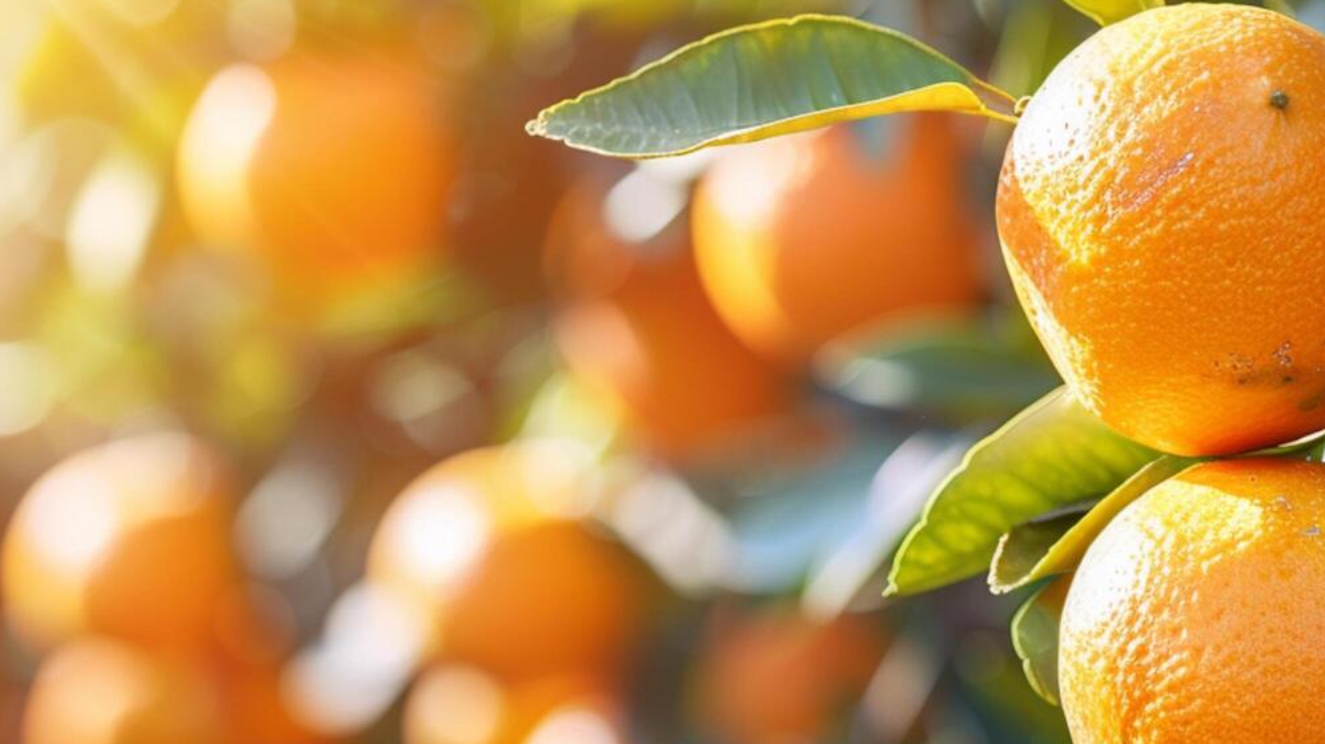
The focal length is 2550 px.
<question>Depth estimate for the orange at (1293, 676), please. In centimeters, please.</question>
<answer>36.8 centimeters</answer>
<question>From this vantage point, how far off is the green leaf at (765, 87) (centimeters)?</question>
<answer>41.0 centimeters</answer>
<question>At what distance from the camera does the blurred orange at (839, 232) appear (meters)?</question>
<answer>0.668 meters</answer>
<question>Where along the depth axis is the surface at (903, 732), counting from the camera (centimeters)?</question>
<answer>71.6 centimeters</answer>
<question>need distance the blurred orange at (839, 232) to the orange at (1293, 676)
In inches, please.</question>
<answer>12.3 inches</answer>
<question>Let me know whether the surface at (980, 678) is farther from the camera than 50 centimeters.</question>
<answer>yes</answer>
